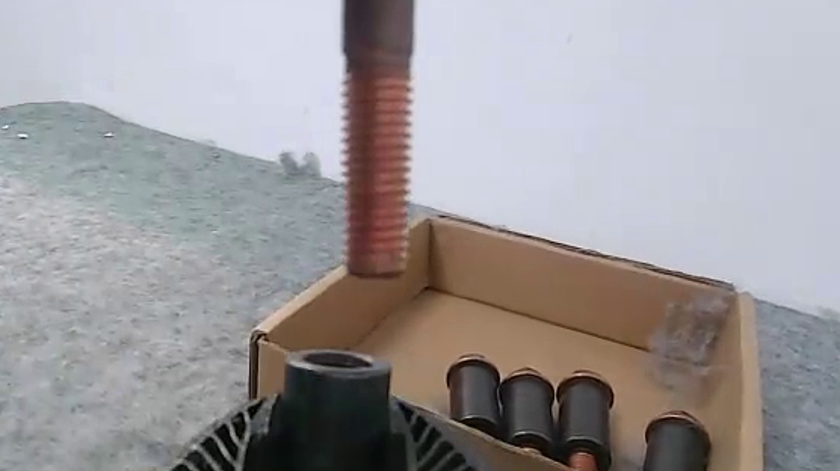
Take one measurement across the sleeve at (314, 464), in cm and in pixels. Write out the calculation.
Real size ≈ 2.0 cm
Endpoints: (272, 464), (387, 464)
Apparent size = 387 - 272 = 115 px
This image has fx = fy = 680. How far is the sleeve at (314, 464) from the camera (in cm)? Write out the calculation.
Distance = focal length × real size / apparent size = 680 × 2.0 / 115 = 11.8 cm
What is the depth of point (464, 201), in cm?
49.9
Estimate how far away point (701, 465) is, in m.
0.232
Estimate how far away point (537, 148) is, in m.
0.457
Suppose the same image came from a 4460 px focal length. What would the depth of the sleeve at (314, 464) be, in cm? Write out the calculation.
Distance = focal length × real size / apparent size = 4460 × 2.0 / 115 = 77.6 cm
